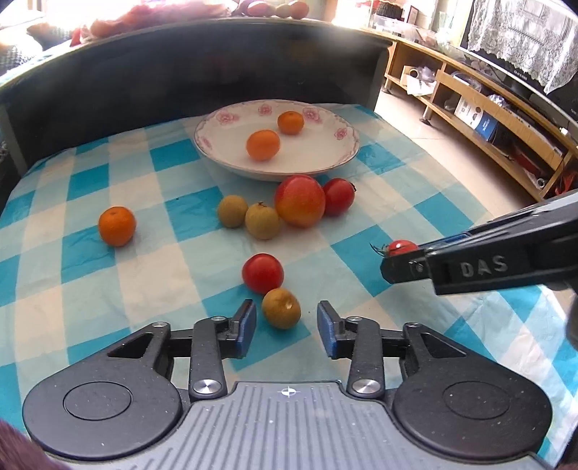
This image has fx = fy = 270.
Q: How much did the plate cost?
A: The photo can't show what the plate cost, so I can't tell.
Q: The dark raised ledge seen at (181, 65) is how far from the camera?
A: 27.8 cm
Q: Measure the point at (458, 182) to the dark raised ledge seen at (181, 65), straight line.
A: 39.7 cm
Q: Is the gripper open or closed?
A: Open
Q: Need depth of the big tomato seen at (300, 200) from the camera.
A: 20.7 cm
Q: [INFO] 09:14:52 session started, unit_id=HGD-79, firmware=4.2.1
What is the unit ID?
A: The unit ID is HGD-79.
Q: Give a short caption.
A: A black gripper reaches over small fruits on a blue and white checked tablecloth, near a flowered plate.
